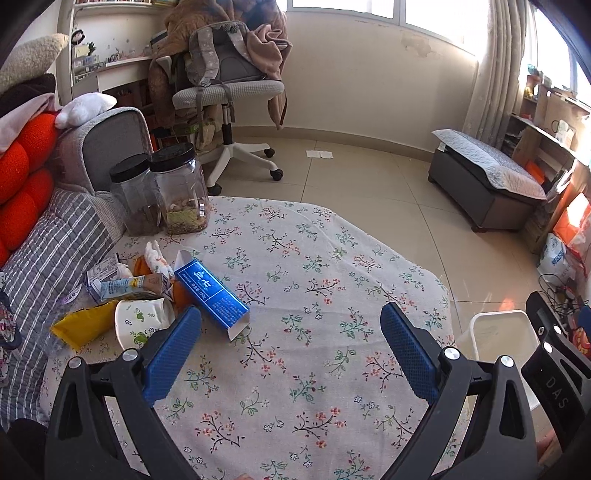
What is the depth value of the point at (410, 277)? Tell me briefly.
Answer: 35.7 cm or so.
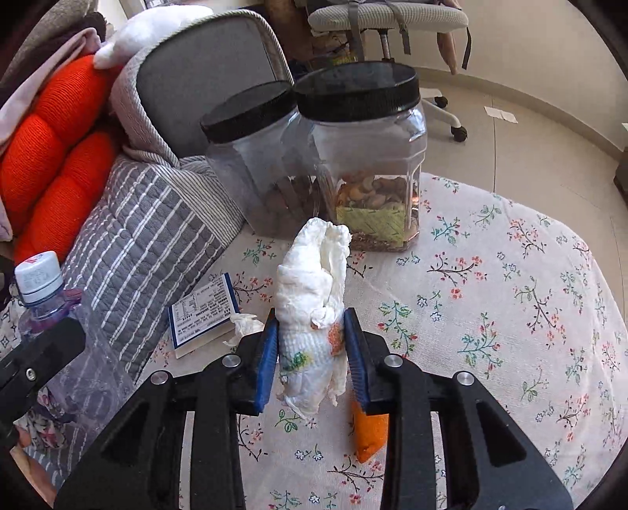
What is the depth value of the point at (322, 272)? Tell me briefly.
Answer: 10.8 cm or so.
